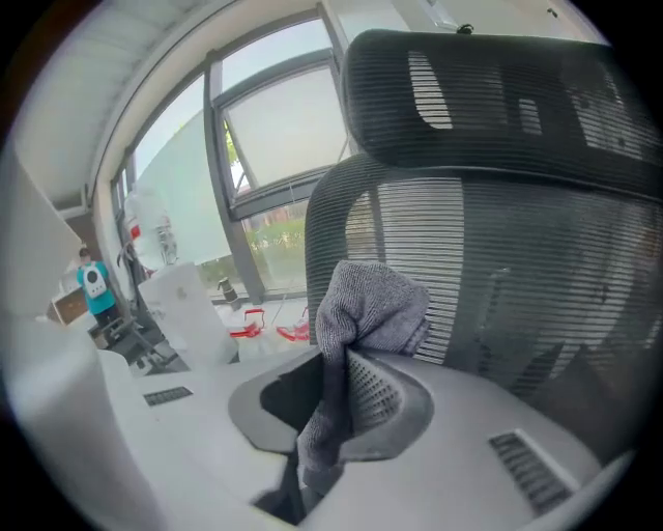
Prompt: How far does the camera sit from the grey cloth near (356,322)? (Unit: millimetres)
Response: ~97 mm

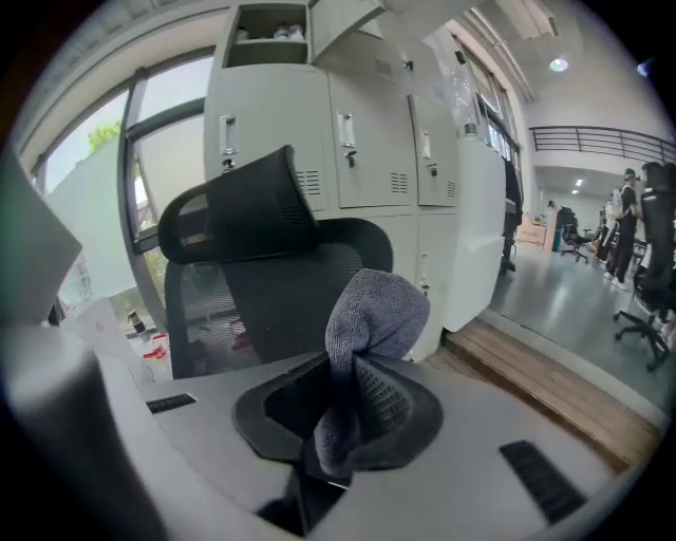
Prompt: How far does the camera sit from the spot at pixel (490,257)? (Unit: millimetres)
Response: ~746 mm

